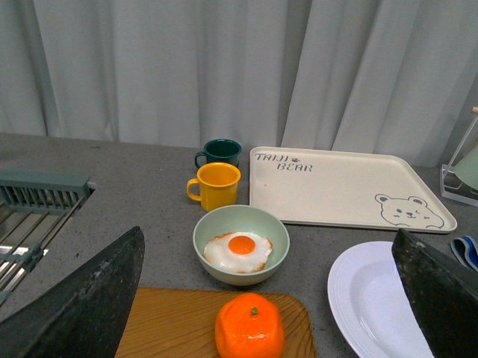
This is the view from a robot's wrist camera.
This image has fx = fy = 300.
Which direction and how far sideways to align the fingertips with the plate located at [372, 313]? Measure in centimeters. The sideways correction needed to align the end effector with the plate located at [372, 313] is 16.3 centimeters right.
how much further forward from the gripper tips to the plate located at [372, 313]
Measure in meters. In the gripper's forward direction, the gap from the tips to the plate located at [372, 313] measures 0.167 meters.
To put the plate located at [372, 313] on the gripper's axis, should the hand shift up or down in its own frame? For pointing at the plate located at [372, 313], the required vertical shift in the tool frame is down.
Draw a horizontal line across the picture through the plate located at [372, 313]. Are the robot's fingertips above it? Yes.
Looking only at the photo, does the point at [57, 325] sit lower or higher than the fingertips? In the photo, the point at [57, 325] appears lower than the fingertips.
